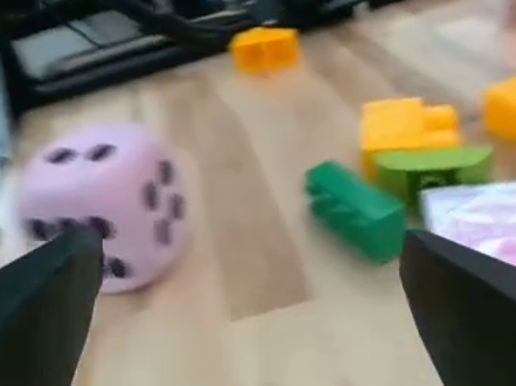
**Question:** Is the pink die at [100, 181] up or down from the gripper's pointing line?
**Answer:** Down

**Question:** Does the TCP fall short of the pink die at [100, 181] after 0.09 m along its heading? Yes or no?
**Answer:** Yes

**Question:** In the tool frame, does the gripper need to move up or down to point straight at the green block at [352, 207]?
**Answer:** Down

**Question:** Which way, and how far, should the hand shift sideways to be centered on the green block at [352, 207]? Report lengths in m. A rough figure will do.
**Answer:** Right by 0.07 m

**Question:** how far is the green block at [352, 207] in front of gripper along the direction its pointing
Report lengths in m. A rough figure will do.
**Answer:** 0.15 m

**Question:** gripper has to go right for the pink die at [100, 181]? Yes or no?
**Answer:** No

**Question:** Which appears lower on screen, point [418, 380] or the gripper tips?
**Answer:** Point [418, 380]

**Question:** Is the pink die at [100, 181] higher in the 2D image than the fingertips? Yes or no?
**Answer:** Yes

